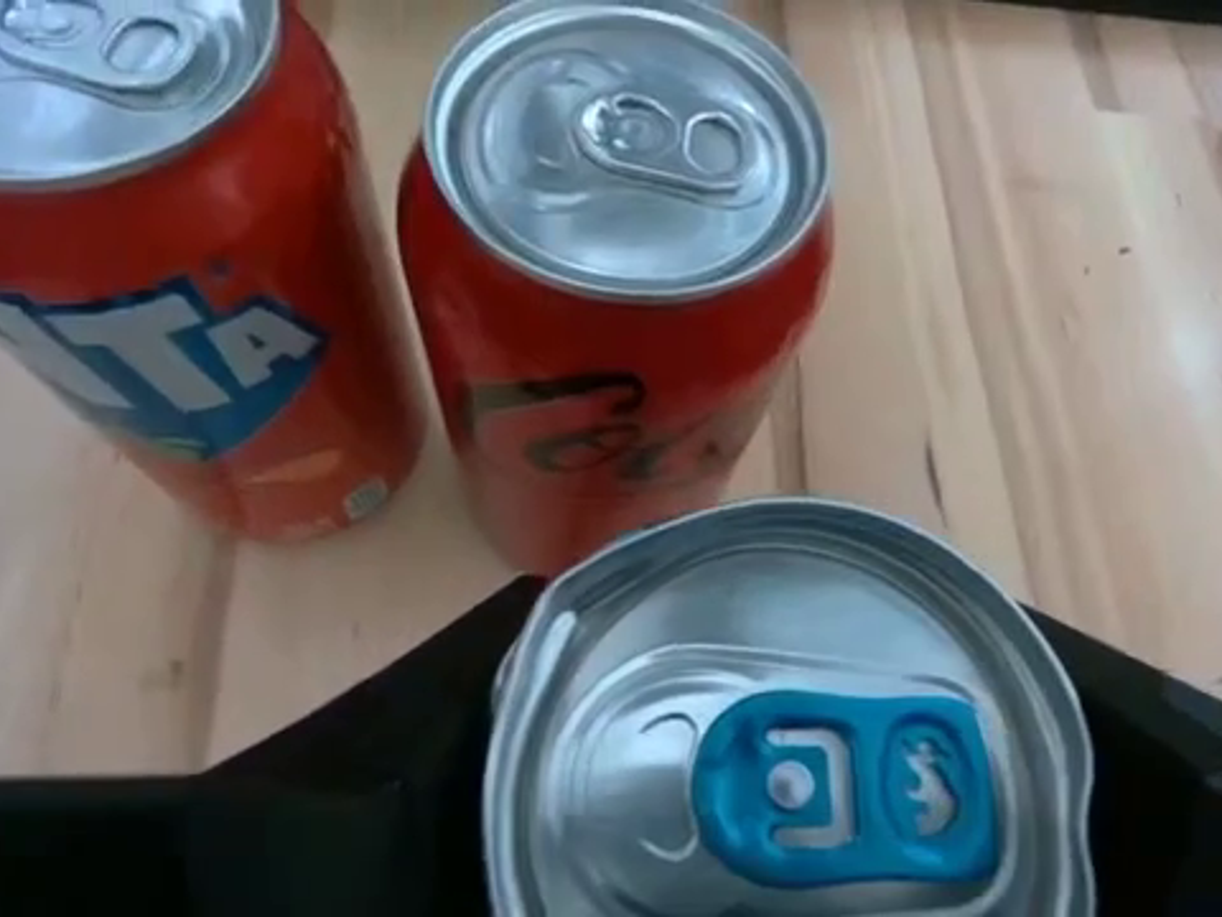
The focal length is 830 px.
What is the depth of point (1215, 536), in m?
0.24
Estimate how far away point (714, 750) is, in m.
0.07
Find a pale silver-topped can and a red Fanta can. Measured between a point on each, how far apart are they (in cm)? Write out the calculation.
Pale silver-topped can: at (793, 739), depth ~ 6.7 cm
Red Fanta can: at (113, 174), depth ~ 10.0 cm
Gap across the image ~ 9.7 cm
Depth gap = 10.0 - 6.7 = 3.3 cm
Distance = sqrt(gap across the image**2 + depth gap**2) = sqrt(9.7**2 + 3.3**2) = 10.2 cm
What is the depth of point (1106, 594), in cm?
22.9
